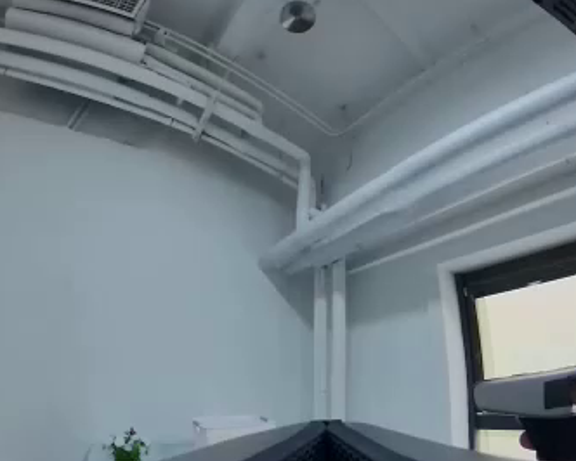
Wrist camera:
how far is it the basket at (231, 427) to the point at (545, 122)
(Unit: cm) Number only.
180

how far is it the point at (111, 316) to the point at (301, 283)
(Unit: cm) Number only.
142

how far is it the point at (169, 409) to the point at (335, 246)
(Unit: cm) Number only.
143

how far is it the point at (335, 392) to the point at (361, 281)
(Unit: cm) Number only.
80

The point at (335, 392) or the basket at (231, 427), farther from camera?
point at (335, 392)

